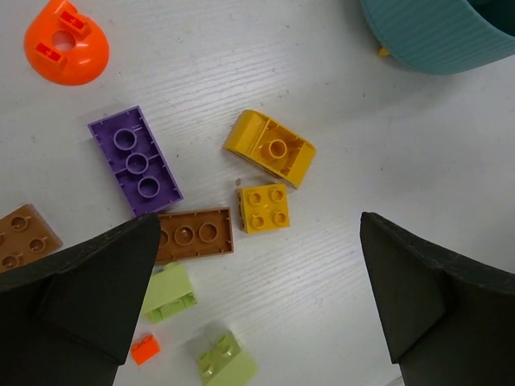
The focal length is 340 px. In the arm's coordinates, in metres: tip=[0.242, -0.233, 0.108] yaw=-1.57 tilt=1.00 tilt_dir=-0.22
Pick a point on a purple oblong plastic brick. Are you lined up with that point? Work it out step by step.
Purple oblong plastic brick: at (123, 135)
Spot straight below the gripper: (222, 215)
Offset right in the image ≈ -0.063 m
Offset up in the image ≈ 0.050 m
Image right, in the arm's axes = (cos(yaw), sin(yaw)) = (cos(-1.57), sin(-1.57)) = (0.001, -1.000)
Image up, in the arm's axes = (-sin(yaw), cos(yaw)) = (1.000, 0.001)
Move = offset right · image right + offset up · image up = -0.063 · (0.001, -1.000) + 0.050 · (1.000, 0.001) = (0.050, 0.063) m
New position = tip + move = (0.242, -0.233) + (0.050, 0.063) = (0.292, -0.170) m
Length of the move = √(0.050² + 0.063²) = 0.080 m
Lined up (within 0.02 m)? 0.080 ≥ 0.02, so no
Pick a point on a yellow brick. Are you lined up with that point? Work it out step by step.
Yellow brick: at (263, 204)
Spot straight below the gripper: (222, 215)
Offset right in the image ≈ 0.027 m
Offset up in the image ≈ 0.007 m
Image right, in the arm's axes = (cos(yaw), sin(yaw)) = (cos(-1.57), sin(-1.57)) = (0.001, -1.000)
Image up, in the arm's axes = (-sin(yaw), cos(yaw)) = (1.000, 0.001)
Move = offset right · image right + offset up · image up = 0.027 · (0.001, -1.000) + 0.007 · (1.000, 0.001) = (0.007, -0.027) m
New position = tip + move = (0.242, -0.233) + (0.007, -0.027) = (0.249, -0.260) m
Length of the move = √(0.007² + (-0.027)²) = 0.028 m
Lined up (within 0.02 m)? 0.028 ≥ 0.02, so no
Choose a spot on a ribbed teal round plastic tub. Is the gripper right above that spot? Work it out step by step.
Ribbed teal round plastic tub: at (417, 11)
Spot straight below the gripper: (222, 215)
Offset right in the image ≈ 0.118 m
Offset up in the image ≈ 0.133 m
Image right, in the arm's axes = (cos(yaw), sin(yaw)) = (cos(-1.57), sin(-1.57)) = (0.001, -1.000)
Image up, in the arm's axes = (-sin(yaw), cos(yaw)) = (1.000, 0.001)
Move = offset right · image right + offset up · image up = 0.118 · (0.001, -1.000) + 0.133 · (1.000, 0.001) = (0.133, -0.118) m
New position = tip + move = (0.242, -0.233) + (0.133, -0.118) = (0.375, -0.351) m
Length of the move = √(0.133² + (-0.118)²) = 0.178 m
Lined up (within 0.02 m)? 0.178 ≥ 0.02, so no
